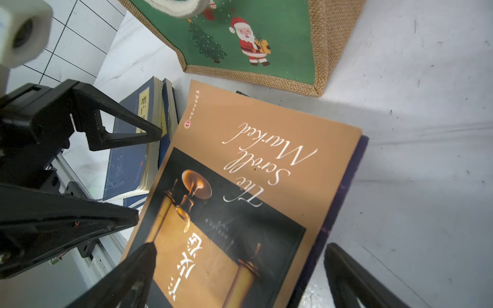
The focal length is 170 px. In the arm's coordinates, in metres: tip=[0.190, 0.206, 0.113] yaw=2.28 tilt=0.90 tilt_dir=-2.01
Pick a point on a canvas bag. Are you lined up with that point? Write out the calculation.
Canvas bag: at (300, 31)
Where the gripper would land if lowered vertically: (255, 246)
Gap right in the picture ≈ 0.044 m
Gap up in the picture ≈ 0.161 m
Picture right, in the arm's axes = (cos(yaw), sin(yaw)) = (cos(2.28), sin(2.28)) = (-0.651, 0.759)
Picture up, in the arm's axes = (-sin(yaw), cos(yaw)) = (-0.759, -0.651)
Move = gap right * picture right + gap up * picture up = 0.044 * (-0.651, 0.759) + 0.161 * (-0.759, -0.651) = (-0.151, -0.071) m
Goal = tip + move = (0.190, 0.206) + (-0.151, -0.071) = (0.039, 0.135) m
Distance to move = sqrt((-0.151)^2 + (-0.071)^2) = 0.167 m
Lined up (within 0.02 m)? 0.167 >= 0.02, so no
